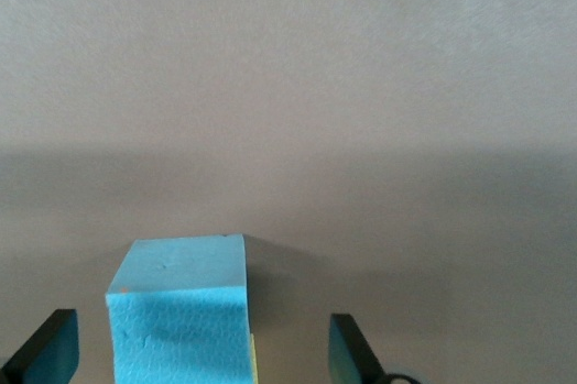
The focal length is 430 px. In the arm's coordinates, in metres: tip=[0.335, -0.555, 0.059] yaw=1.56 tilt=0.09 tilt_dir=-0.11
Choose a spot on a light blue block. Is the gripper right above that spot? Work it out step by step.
Light blue block: at (183, 333)
Where the gripper would land: (206, 320)
Gap right in the picture: about -0.009 m
Gap up in the picture: about -0.006 m
Picture right, in the arm's axes = (cos(yaw), sin(yaw)) = (cos(1.56), sin(1.56)) = (0.011, 1.000)
Picture up, in the arm's axes = (-sin(yaw), cos(yaw)) = (-1.000, 0.011)
Move = gap right * picture right + gap up * picture up = -0.009 * (0.011, 1.000) + (-0.006) * (-1.000, 0.011) = (0.006, -0.009) m
Goal = tip + move = (0.335, -0.555) + (0.006, -0.009) = (0.341, -0.564) m
Distance to move = sqrt(0.006^2 + (-0.009)^2) = 0.011 m
Lined up (within 0.02 m)? 0.011 < 0.02, so yes
